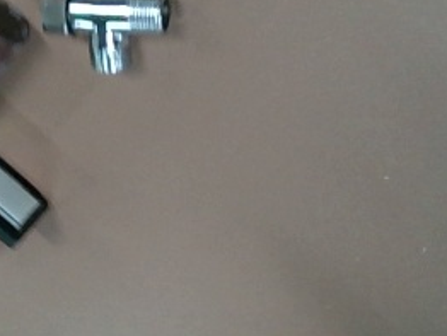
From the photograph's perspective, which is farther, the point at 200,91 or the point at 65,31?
the point at 200,91

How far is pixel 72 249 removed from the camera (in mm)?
388

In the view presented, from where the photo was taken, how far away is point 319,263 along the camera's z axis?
13.87 inches

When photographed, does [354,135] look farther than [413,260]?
No

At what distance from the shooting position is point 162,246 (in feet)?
1.217

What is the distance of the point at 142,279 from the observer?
15.21 inches

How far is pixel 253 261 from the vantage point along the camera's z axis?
1.186ft

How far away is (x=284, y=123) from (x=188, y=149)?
2.01 inches

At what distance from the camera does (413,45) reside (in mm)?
288

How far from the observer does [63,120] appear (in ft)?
1.134

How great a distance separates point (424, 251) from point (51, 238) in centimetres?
20.4

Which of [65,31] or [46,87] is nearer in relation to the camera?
[65,31]

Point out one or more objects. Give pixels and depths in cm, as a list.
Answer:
- chrome tee fitting (106, 19): 29.3 cm

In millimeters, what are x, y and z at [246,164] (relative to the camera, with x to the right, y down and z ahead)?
(10, -2, 334)

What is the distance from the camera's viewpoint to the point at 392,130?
309mm

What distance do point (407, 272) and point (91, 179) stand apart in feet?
0.555

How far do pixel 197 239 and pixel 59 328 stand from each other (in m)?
0.127

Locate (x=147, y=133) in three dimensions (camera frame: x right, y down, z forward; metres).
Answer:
(-0.040, -0.018, 0.338)
